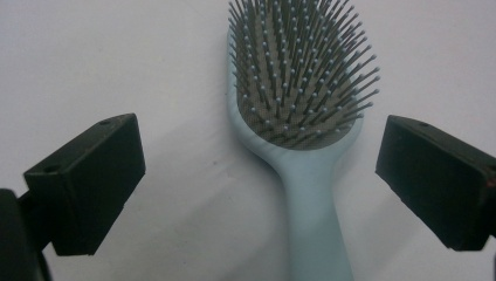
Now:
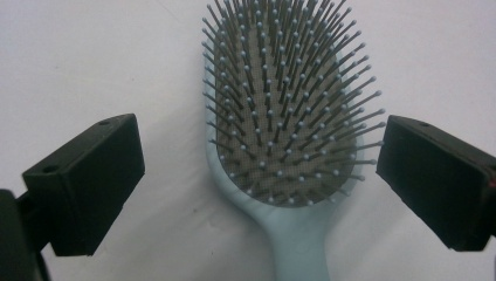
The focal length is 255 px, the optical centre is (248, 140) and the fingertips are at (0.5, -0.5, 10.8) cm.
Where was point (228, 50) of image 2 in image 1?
[248, 31]
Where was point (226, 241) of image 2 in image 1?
[242, 189]
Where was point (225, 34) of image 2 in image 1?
[247, 19]
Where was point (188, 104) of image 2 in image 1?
[212, 79]
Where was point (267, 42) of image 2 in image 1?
[282, 25]
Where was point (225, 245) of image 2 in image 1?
[241, 192]
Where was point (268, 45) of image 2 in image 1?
[282, 26]
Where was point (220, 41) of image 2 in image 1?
[243, 24]
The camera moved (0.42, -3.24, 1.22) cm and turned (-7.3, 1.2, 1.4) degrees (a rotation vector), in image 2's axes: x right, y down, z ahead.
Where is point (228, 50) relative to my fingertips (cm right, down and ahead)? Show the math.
Match in image 1: (248, 31)
Lens distortion: small
With the camera's turn undone = (248, 31) rotated by (7.3, -1.2, -1.4) degrees = (239, -10)
Shift in y = -10 - 50 = -60 px
Pixels from centre = -10 - 140 = -150 px
Depth = (focal length × move down - pixels from centre × move ahead) / shift = (255 × (-3.24) - (-150) × 1.22) / (-60) = (-826.2 - (-183)) / (-60) = -643.2 / (-60) = 10.7 cm
Right of the camera = (x - centre x) × depth / focal length = (228 - 248) × 10.7 / 255 = -0.8 cm
Down from the camera = (y - centre y) × depth / focal length = (50 - 140) × 10.7 / 255 = -3.8 cm
From the fingertips = (right, down, depth) - fingertips = (-0.8, -3.8, 10.7) - (0.5, -0.5, 10.8) = (-1.3, -3.3, -0.1) cm
Between the fingers? no
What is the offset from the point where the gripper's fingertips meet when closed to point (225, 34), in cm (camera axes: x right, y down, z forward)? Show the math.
Match in image 1: (247, 19)
Lens distortion: small
With the camera's turn undone = (247, 19) rotated by (7.3, -1.2, -1.4) degrees = (238, -24)
Shift in y = -24 - 34 = -58 px
Pixels from centre = -24 - 140 = -164 px
Depth = (focal length × move down - pixels from centre × move ahead) / shift = (255 × (-3.24) - (-164) × 1.22) / (-58) = (-826.2 - (-200.08)) / (-58) = -626.12 / (-58) = 10.8 cm
Right of the camera = (x - centre x) × depth / focal length = (225 - 248) × 10.8 / 255 = -1.0 cm
Down from the camera = (y - centre y) × depth / focal length = (34 - 140) × 10.8 / 255 = -4.5 cm
From the fingertips = (right, down, depth) - fingertips = (-1.0, -4.5, 10.8) - (0.5, -0.5, 10.8) = (-1.5, -4.0, 0.0) cm
Between the fingers? no
